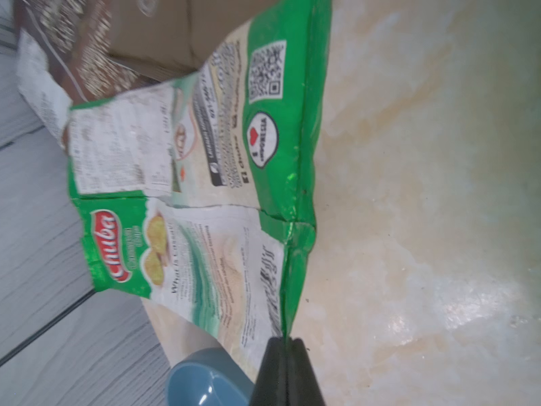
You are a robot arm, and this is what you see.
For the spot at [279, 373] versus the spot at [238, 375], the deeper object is the spot at [238, 375].
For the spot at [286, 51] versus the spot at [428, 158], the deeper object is the spot at [428, 158].
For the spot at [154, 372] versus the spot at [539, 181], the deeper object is the spot at [154, 372].
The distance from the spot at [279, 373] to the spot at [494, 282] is 139 millimeters.
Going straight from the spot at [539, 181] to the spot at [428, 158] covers 50 millimeters.
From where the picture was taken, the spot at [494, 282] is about 125 millimeters away.
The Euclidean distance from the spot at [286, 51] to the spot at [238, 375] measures 212 millimeters.
